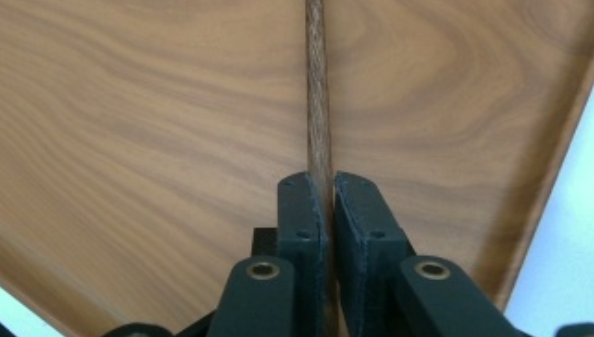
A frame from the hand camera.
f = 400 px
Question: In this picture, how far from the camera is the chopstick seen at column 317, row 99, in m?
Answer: about 0.126 meters

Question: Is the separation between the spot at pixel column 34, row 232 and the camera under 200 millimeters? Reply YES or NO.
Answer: YES

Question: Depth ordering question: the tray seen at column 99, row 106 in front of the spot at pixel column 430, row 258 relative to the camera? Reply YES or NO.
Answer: NO

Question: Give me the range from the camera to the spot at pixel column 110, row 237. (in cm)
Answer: about 13.3 centimeters

